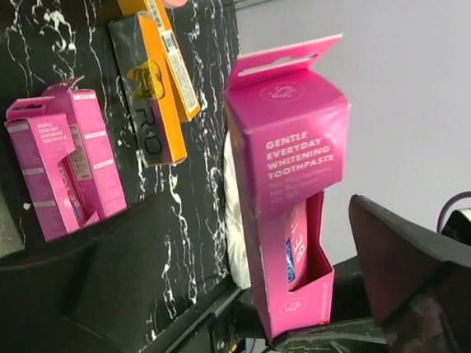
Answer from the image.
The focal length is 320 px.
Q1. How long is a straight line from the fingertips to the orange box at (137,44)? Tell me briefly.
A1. Distance from the claw tips to the orange box at (137,44) is estimated at 332 millimeters.

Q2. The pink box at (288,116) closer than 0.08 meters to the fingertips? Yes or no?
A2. Yes

